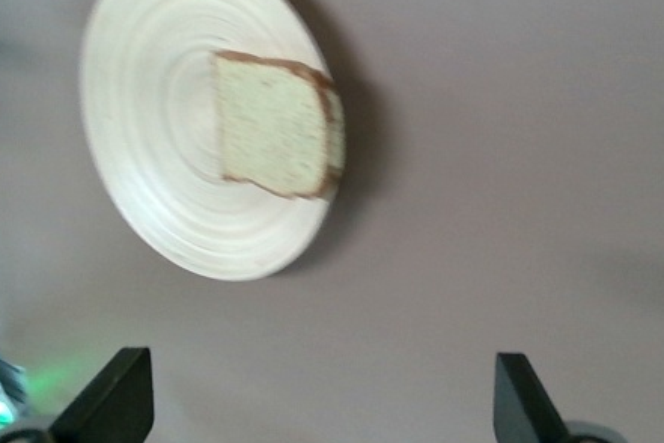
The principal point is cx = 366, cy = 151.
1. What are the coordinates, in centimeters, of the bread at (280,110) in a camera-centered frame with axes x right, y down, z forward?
[-6.7, -3.2, 45.3]
